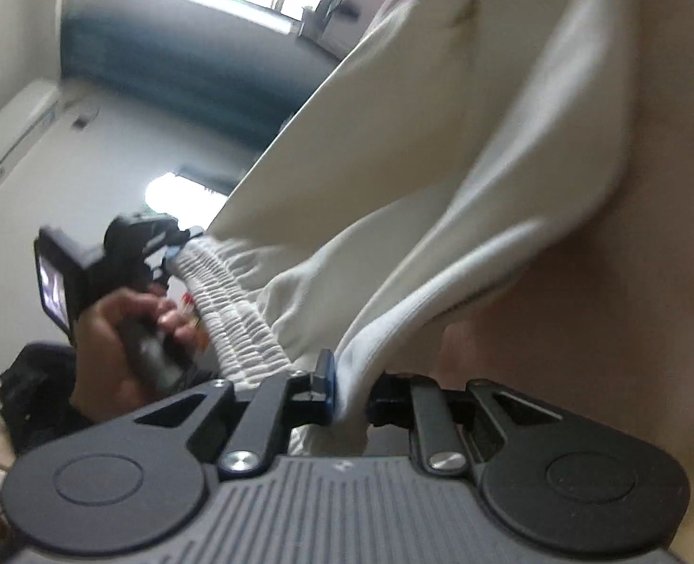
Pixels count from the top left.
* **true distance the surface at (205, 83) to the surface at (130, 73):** 0.5 m
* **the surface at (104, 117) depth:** 1.5 m
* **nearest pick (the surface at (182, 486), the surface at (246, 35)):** the surface at (182, 486)
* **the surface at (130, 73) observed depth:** 1.5 m
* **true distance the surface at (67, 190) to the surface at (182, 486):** 1.9 m
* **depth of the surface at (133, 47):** 1.4 m
